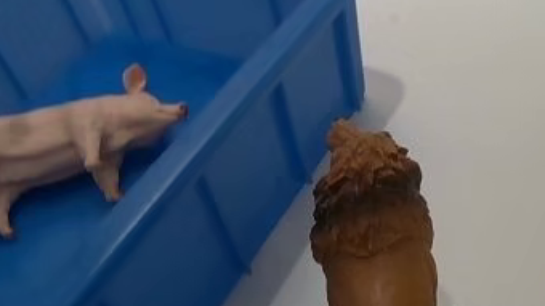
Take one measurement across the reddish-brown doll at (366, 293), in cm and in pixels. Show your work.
True span ≈ 2.9 cm
Opposite edges: (327, 297), (436, 288)
Apparent span = √((436 − 327)² + (297 − 288)²) = 109 px
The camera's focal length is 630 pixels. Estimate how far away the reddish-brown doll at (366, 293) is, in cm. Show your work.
Distance from the camera = focal length × true span ÷ apparent span = 630 × 2.9 ÷ 109 = 16.8 cm
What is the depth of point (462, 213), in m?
0.246
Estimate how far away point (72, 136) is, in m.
0.254
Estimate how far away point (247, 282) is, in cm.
23.0
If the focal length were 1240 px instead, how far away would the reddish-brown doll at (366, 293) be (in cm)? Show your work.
Distance from the camera = focal length × true span ÷ apparent span = 1240 × 2.9 ÷ 109 = 33.0 cm
